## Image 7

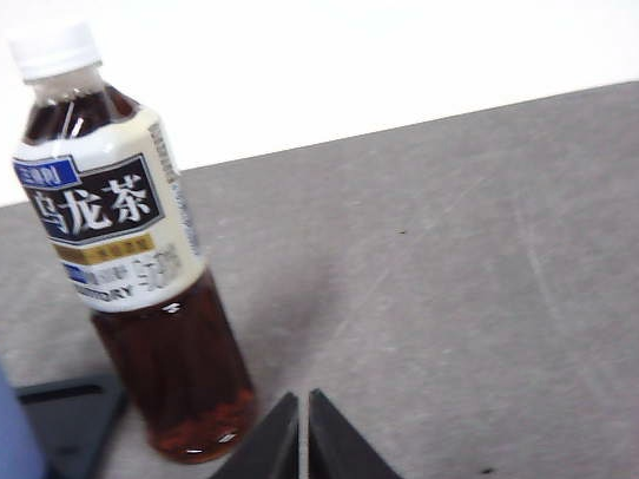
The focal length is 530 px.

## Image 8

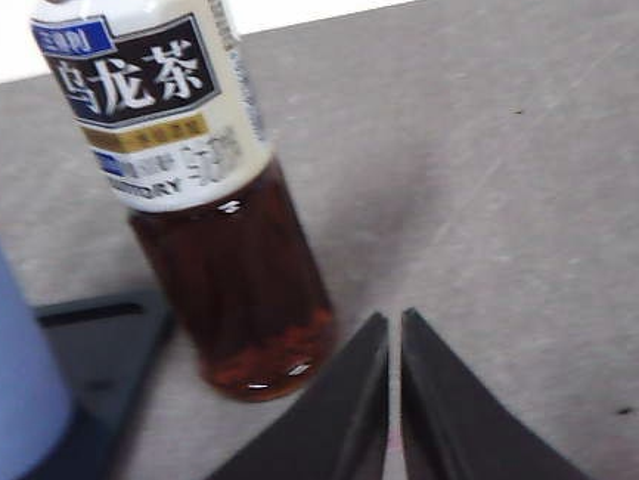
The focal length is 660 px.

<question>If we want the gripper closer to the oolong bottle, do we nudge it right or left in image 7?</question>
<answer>left</answer>
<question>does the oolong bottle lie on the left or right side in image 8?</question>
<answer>left</answer>
